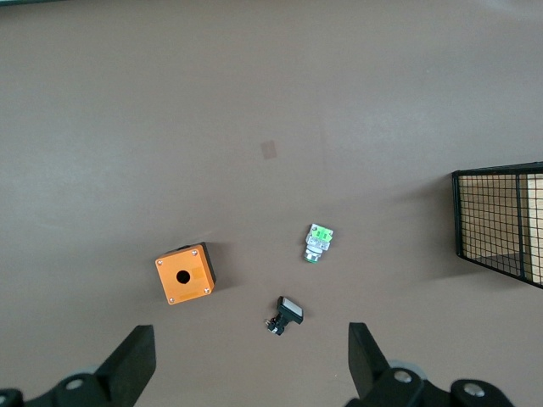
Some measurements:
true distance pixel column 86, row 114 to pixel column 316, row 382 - 629 mm
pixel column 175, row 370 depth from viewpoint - 599 mm
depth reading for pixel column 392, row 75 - 567 mm
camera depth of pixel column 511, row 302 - 612 mm
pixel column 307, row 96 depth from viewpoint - 565 mm
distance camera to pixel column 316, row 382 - 612 mm
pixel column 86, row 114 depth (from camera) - 553 mm
